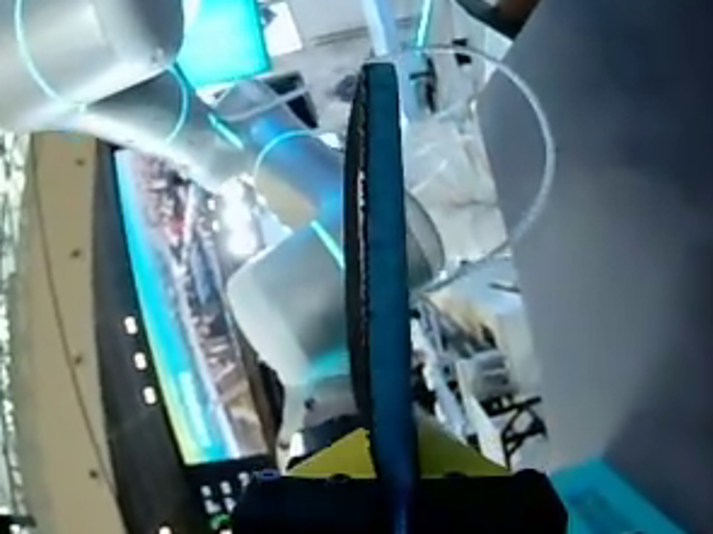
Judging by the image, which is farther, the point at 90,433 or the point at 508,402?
the point at 90,433

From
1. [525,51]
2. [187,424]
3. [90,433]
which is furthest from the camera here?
[187,424]

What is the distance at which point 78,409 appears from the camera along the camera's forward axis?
4.977 metres

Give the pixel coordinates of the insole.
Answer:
[378,264]

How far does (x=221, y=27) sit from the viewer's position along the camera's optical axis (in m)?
1.236

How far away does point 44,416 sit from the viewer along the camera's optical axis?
4935mm

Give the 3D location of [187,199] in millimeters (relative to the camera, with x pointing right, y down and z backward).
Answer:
(-2148, -822, -6188)

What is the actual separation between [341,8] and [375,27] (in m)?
2.073

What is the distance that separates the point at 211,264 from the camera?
6262mm

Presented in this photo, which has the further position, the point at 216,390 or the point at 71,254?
the point at 216,390

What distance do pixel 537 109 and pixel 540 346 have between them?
47.6cm

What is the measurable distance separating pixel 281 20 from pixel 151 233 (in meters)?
3.371

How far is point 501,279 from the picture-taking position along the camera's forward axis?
2.854m

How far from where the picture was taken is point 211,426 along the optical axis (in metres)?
6.298

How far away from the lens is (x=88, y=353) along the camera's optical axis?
17.183 feet

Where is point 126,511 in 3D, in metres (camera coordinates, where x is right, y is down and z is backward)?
(-2.760, 2.914, -5.150)

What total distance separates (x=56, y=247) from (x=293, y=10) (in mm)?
3807

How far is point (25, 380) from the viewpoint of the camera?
4.940 m
